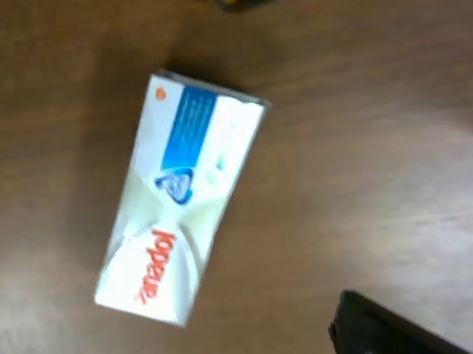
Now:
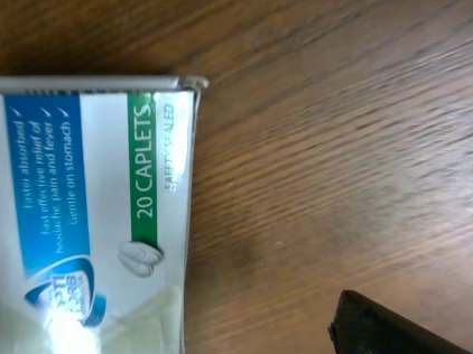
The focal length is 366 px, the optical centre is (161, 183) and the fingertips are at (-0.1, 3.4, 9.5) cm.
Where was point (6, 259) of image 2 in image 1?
[153, 158]
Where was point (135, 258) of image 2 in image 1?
[213, 176]
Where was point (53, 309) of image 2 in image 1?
[166, 190]
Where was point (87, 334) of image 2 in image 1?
[176, 208]
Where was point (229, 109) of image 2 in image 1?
[273, 119]
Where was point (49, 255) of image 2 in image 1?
[175, 163]
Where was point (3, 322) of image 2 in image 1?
[138, 189]
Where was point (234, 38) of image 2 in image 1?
[286, 84]
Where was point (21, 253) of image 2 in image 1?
[162, 158]
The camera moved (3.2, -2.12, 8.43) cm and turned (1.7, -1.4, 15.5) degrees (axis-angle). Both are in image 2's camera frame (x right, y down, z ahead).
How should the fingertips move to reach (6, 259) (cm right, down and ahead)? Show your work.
In image 1: (153, 158)
Lens distortion: small
With the camera's turn undone = (153, 158) rotated by (-1.7, 1.4, -15.5) degrees = (157, 171)
Shift in x = 157 − 6 = 151 px
Pixels from centre = 157 − 161 = -4 px
Depth = (focal length × move right − pixels from centre × move ahead) / shift = (366 × 3.2 − (-4) × 8.43) / 151 = (1171.2 − (-33.72)) / 151 = 1204.92 / 151 = 8.0 cm
Right of the camera = (x − centre x) × depth / focal length = (6 − 161) × 8.0 / 366 = -3.4 cm
Down from the camera = (y − centre y) × depth / focal length = (259 − 183) × 8.0 / 366 = 1.7 cm
Offset = (right, down, depth) − fingertips = (-3.4, 1.7, 8.0) − (-0.1, 3.4, 9.5) = (-3.3, -1.7, -1.5) cm
Between the fingers? no
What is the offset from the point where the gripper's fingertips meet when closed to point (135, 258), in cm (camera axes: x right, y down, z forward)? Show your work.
In image 1: (213, 176)
Lens distortion: small
With the camera's turn undone = (213, 176) rotated by (-1.7, 1.4, -15.5) degrees = (220, 172)
Shift in y = 172 − 258 = -86 px
Pixels from centre = 172 − 183 = -11 px
Depth = (focal length × move down − pixels from centre × move ahead) / shift = (366 × (-2.12) − (-11) × 8.43) / (-86) = (-775.92 − (-92.73)) / (-86) = -683.19 / (-86) = 7.9 cm
Right of the camera = (x − centre x) × depth / focal length = (135 − 161) × 7.9 / 366 = -0.6 cm
Down from the camera = (y − centre y) × depth / focal length = (258 − 183) × 7.9 / 366 = 1.6 cm
Offset = (right, down, depth) − fingertips = (-0.6, 1.6, 7.9) − (-0.1, 3.4, 9.5) = (-0.5, -1.8, -1.6) cm
Between the fingers? no
